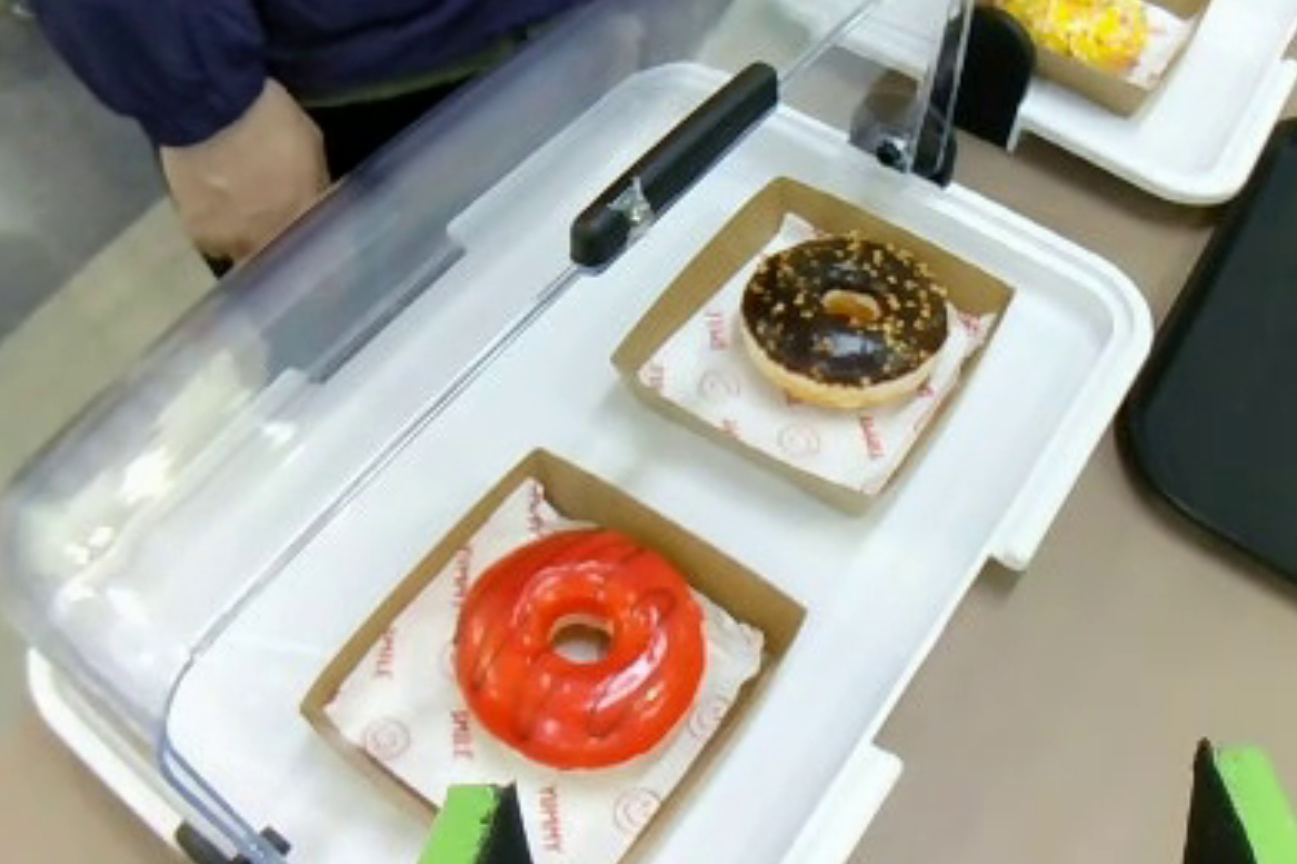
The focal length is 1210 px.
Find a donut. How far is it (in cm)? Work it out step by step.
Position in the image: (561, 712)
Edges: (470, 706), (691, 596)
Apparent size = √((691 - 470)² + (706 - 596)²) = 247 px
True size ≈ 8.9 cm
Distance = focal length · true size / apparent size = 1210 · 8.9 / 247 = 43.6 cm
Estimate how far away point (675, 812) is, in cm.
41.5
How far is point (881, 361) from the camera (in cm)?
51.9
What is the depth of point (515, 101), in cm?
36.6
